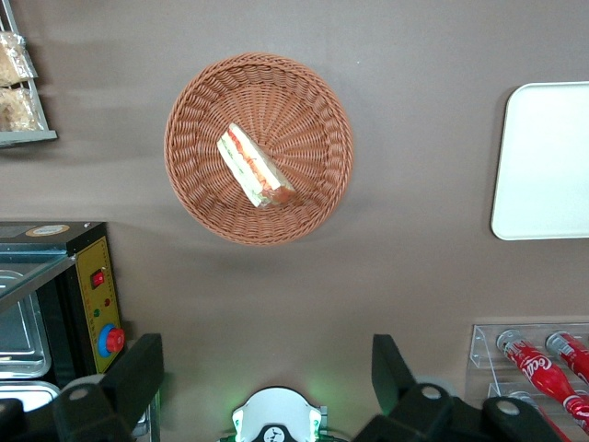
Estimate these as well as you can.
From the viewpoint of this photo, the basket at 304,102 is 22.3in away.
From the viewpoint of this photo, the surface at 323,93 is 20.6in away.
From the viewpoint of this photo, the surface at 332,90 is 22.6in away.
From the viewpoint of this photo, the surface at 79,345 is 22.3in away.
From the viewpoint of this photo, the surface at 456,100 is 22.9in away.
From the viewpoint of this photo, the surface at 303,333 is 27.9in away.
